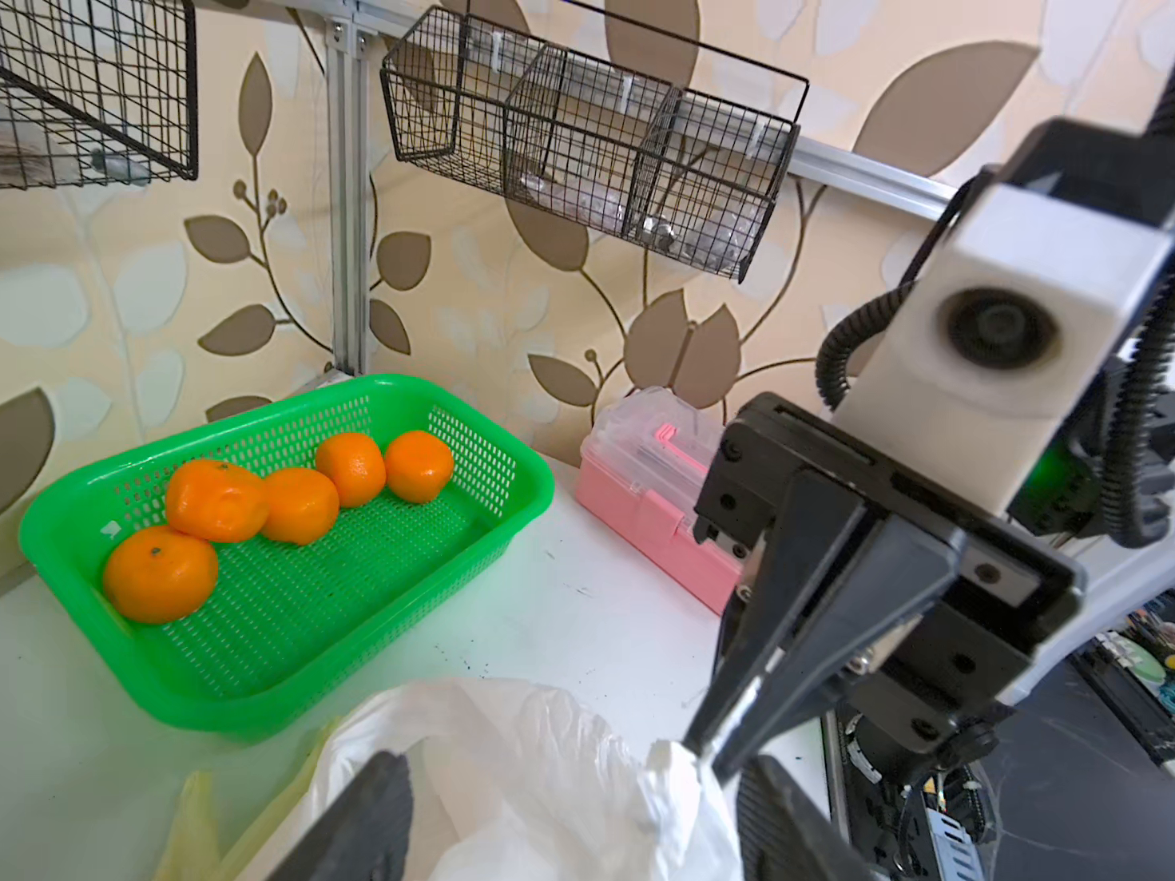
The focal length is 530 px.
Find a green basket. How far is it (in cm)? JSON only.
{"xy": [61, 516], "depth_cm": 39.5}
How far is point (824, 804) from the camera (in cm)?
46.8
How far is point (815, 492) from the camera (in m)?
0.156
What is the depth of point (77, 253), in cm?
43.2
